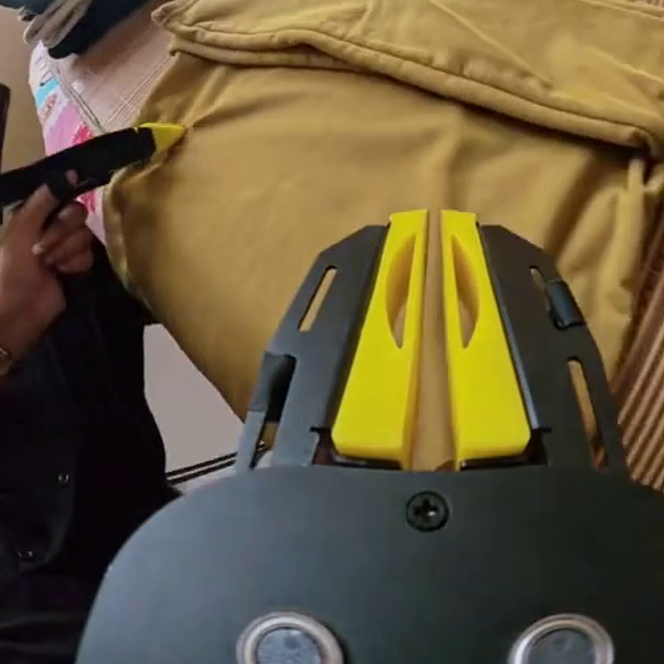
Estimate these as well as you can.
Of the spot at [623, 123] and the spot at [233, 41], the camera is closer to the spot at [623, 123].
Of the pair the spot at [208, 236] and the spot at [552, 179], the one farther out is the spot at [208, 236].
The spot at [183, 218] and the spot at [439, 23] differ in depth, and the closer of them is the spot at [439, 23].
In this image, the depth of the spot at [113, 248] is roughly 0.291m.
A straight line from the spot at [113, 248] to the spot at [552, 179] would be 0.335m long.
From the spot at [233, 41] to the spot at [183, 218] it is 0.162m.
